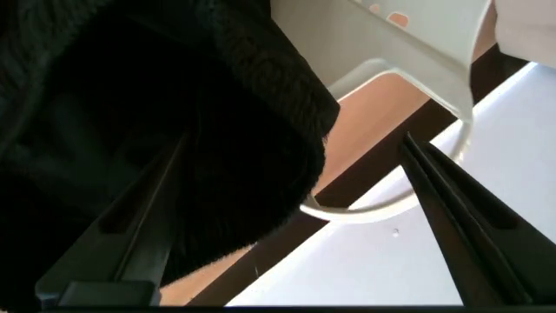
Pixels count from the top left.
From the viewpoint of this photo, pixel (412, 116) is 679 mm away.
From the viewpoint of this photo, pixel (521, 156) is 506 mm away.
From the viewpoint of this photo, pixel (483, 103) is 594 mm away.
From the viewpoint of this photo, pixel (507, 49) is 601 mm away.
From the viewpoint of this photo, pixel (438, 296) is 486 mm away.
